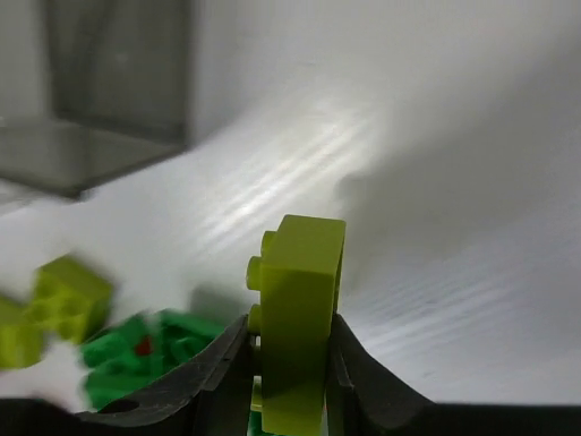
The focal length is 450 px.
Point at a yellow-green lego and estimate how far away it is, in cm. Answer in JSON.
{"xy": [295, 274], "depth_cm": 11.1}
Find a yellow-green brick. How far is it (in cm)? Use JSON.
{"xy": [71, 297], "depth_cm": 21.2}
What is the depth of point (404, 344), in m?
0.19
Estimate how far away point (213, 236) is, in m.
0.20
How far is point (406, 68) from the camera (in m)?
0.15
